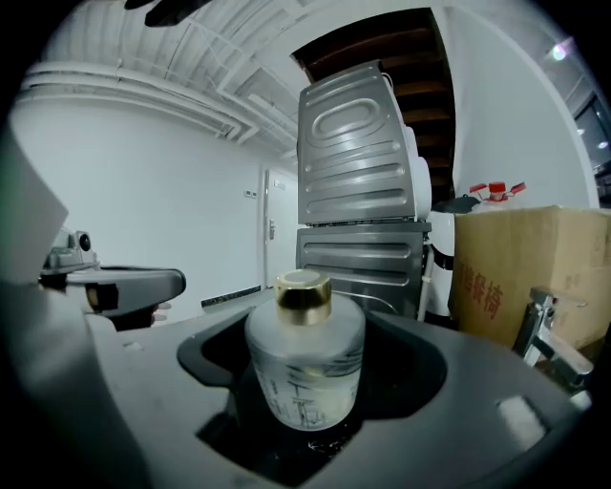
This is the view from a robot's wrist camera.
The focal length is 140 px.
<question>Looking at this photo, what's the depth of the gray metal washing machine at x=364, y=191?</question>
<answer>47.1 centimetres</answer>
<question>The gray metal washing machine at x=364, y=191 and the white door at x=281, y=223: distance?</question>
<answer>210.4 centimetres</answer>
